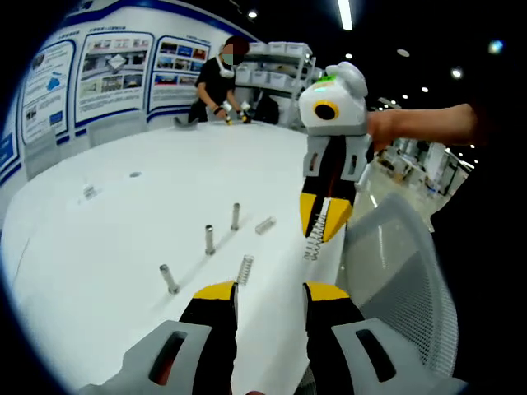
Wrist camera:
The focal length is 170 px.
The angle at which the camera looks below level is 31°.
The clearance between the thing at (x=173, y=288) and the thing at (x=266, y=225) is 18.5 centimeters.
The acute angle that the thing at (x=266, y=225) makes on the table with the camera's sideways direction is 50°.
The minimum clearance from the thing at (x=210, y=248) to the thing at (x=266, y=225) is 9.6 centimeters.
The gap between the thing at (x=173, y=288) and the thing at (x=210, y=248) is 7.9 centimeters.
